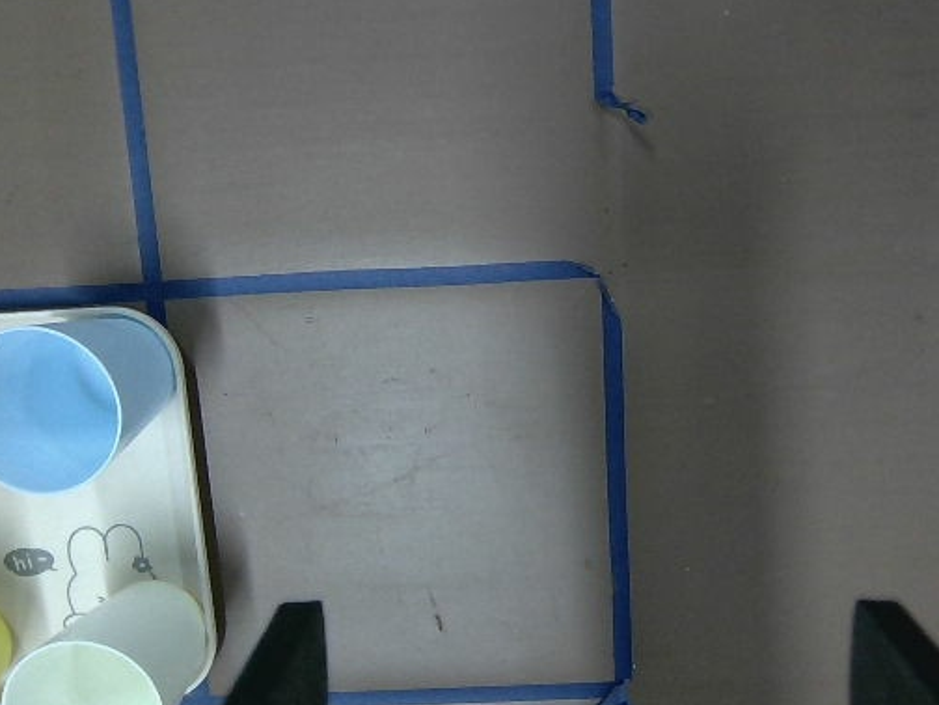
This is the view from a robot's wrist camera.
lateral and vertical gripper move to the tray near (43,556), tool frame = left: 29cm / down: 12cm
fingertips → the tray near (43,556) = 44cm
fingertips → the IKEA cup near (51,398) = 38cm
